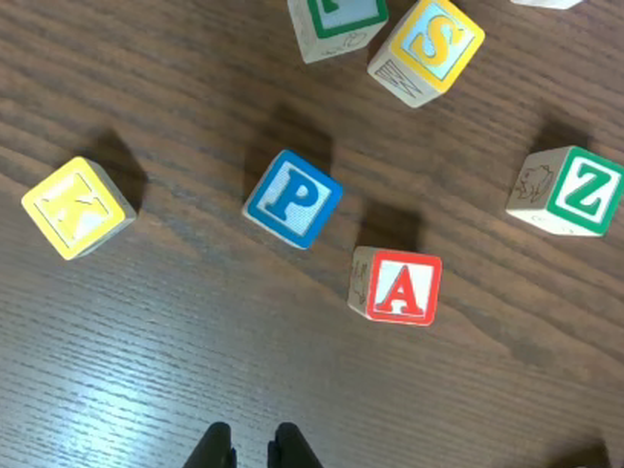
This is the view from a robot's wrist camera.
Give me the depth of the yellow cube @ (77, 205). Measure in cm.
around 19.3 cm
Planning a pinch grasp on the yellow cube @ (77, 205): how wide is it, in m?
around 0.033 m
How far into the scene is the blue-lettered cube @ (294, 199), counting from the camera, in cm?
around 19.8 cm
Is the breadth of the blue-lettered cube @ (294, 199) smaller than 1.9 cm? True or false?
false
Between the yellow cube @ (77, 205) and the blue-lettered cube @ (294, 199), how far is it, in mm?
around 85 mm
